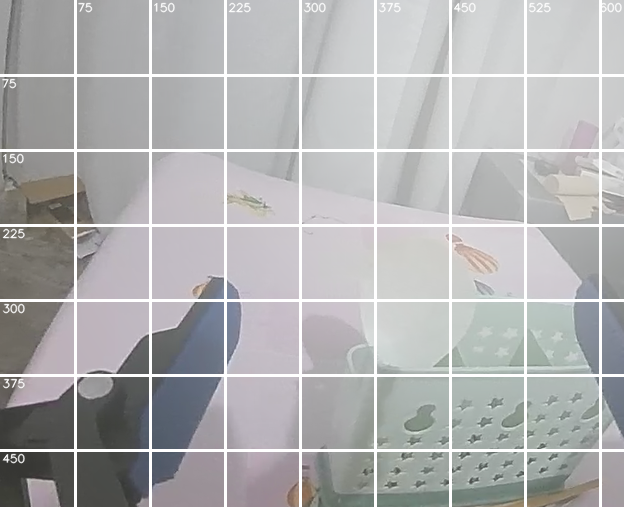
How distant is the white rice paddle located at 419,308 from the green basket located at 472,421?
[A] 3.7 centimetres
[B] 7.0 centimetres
B
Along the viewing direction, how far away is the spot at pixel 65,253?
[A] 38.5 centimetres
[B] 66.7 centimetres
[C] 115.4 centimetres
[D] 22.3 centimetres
C
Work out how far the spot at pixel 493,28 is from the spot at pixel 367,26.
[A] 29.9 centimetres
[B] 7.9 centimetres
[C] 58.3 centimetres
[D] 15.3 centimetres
A
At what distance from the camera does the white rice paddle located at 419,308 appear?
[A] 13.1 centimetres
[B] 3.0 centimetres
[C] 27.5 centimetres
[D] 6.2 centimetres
C
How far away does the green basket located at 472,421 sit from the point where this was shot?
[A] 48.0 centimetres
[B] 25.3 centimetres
B
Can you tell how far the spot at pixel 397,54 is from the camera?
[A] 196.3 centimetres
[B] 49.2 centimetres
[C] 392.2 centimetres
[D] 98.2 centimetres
D
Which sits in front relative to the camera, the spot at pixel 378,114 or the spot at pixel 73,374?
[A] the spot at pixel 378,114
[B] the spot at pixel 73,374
B
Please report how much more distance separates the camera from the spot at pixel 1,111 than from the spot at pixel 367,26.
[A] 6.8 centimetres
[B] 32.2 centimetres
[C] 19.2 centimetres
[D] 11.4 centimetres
C
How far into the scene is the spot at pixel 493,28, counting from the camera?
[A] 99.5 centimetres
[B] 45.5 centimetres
A
